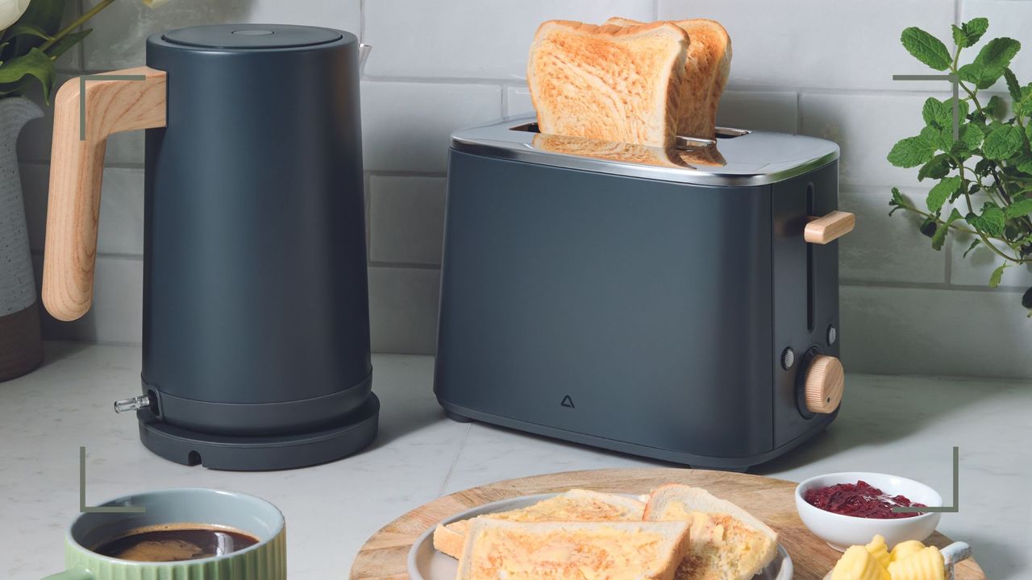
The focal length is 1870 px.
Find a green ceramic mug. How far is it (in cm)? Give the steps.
Pixel: (180, 512)
Edges: (66, 543), (285, 532)
Span in the image = √((285 − 66)² + (543 − 532)²) = 219 px
Real span ≈ 9.1 cm
Depth = focal length × real span ÷ span in the image = 1870 × 9.1 ÷ 219 = 77.7 cm
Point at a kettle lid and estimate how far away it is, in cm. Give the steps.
Pixel: (251, 36)
Edges: (161, 36), (343, 36)
Span in the image = 343 − 161 = 182 px
Real span ≈ 10.5 cm
Depth = focal length × real span ÷ span in the image = 1870 × 10.5 ÷ 182 = 107.9 cm
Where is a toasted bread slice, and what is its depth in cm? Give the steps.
Pixel: (549, 512)
Edges: (434, 536), (642, 502)
Span in the image = √((642 − 434)² + (536 − 502)²) = 211 px
Real span ≈ 10.6 cm
Depth = focal length × real span ÷ span in the image = 1870 × 10.6 ÷ 211 = 93.9 cm
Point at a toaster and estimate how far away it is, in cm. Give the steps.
Pixel: (644, 292)
Edges: (443, 267), (836, 314)
Span in the image = √((836 − 443)² + (314 − 267)²) = 396 px
Real span ≈ 23.1 cm
Depth = focal length × real span ÷ span in the image = 1870 × 23.1 ÷ 396 = 109.1 cm
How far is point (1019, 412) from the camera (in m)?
1.207
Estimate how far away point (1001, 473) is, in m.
1.107
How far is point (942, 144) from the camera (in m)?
1.172
